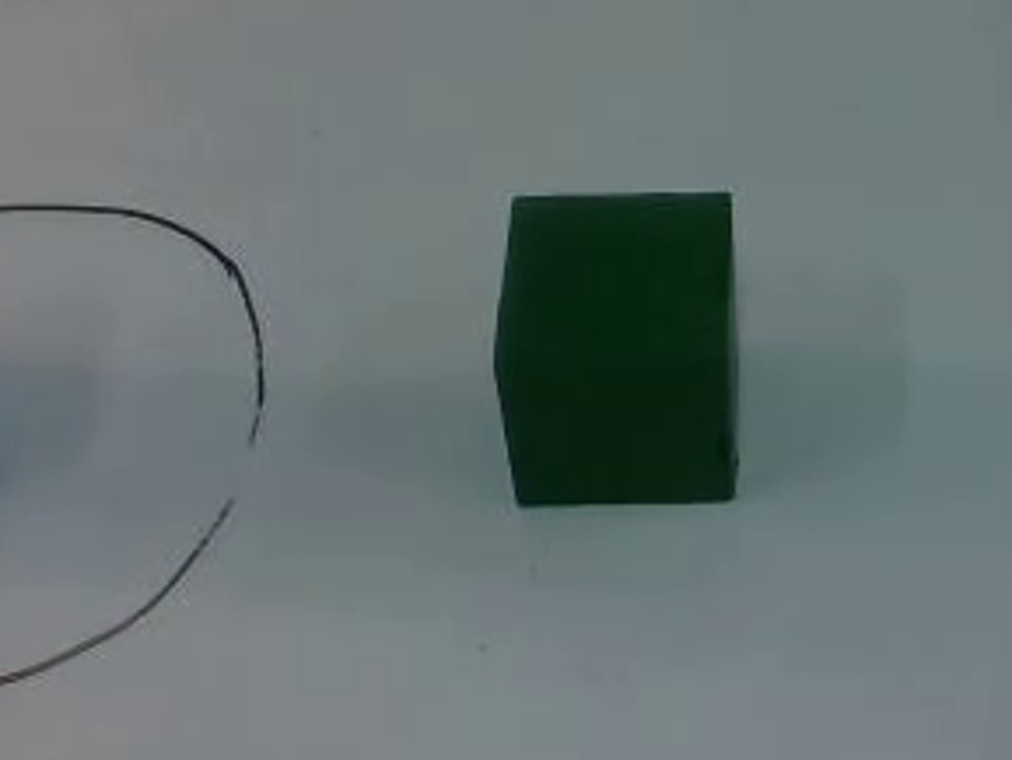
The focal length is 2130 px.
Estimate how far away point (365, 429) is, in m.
0.49
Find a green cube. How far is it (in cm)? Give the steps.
Pixel: (614, 337)
Edges: (612, 198), (619, 503)
Span in the image = √((619 − 612)² + (503 − 198)²) = 305 px
True span ≈ 6.6 cm
Distance = focal length × true span / span in the image = 2130 × 6.6 / 305 = 46.1 cm
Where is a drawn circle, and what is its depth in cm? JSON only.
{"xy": [110, 372], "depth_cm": 50.3}
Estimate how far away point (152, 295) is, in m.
0.52
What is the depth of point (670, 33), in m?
0.58
